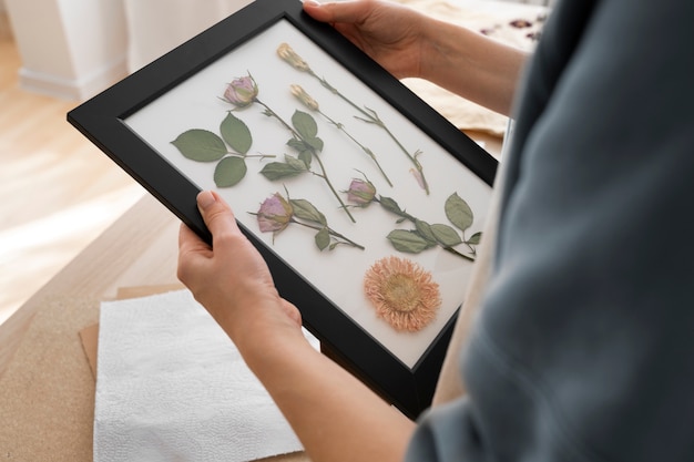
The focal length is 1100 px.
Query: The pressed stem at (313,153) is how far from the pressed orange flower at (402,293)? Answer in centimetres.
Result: 13.6 centimeters.
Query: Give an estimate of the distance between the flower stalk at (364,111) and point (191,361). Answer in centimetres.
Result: 27.9 centimeters.
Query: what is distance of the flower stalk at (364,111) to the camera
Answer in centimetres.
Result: 93.7 centimeters.
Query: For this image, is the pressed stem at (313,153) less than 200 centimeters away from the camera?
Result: Yes.
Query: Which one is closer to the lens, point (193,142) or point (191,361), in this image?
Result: Point (193,142).
